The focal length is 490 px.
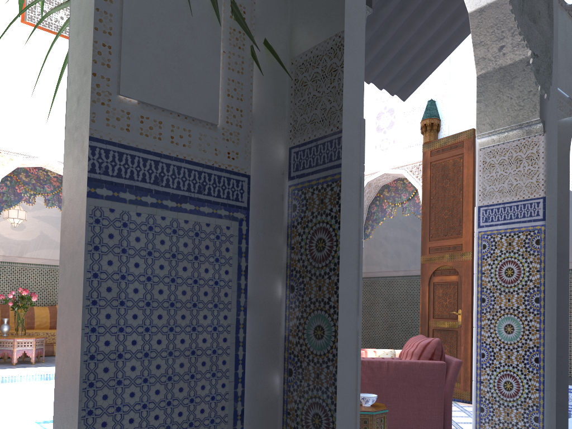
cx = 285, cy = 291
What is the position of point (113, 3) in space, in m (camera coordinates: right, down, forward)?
(-0.38, -0.63, 1.07)

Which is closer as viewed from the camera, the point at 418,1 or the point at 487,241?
the point at 487,241

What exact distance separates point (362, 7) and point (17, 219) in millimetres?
6304

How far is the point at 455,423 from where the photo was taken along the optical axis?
374 cm

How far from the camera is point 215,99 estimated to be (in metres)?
1.23

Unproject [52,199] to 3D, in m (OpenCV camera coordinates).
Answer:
(-2.66, -1.05, 5.58)

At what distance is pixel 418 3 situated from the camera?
2384 millimetres

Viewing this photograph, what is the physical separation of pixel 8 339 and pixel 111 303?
5.54m

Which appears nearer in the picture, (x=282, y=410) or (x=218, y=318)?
(x=218, y=318)

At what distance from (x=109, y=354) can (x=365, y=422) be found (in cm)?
202

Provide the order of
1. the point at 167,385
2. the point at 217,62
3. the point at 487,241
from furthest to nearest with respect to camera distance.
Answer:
the point at 487,241 > the point at 217,62 > the point at 167,385

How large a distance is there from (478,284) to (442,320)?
2.69 metres

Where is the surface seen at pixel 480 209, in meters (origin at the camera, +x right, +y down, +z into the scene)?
(0.83, -0.35, 2.09)

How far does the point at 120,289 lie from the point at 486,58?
1.83 metres

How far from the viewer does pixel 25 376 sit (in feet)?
16.8

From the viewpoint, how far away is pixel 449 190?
4.66 meters

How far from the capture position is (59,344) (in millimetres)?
969

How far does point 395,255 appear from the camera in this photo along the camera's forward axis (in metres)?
8.02

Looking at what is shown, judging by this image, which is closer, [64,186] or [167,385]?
[64,186]

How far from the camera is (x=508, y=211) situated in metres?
2.00

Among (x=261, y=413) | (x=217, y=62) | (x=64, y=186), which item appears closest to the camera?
(x=64, y=186)

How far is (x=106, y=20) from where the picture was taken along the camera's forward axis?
1.06m

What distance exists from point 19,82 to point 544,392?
560 cm
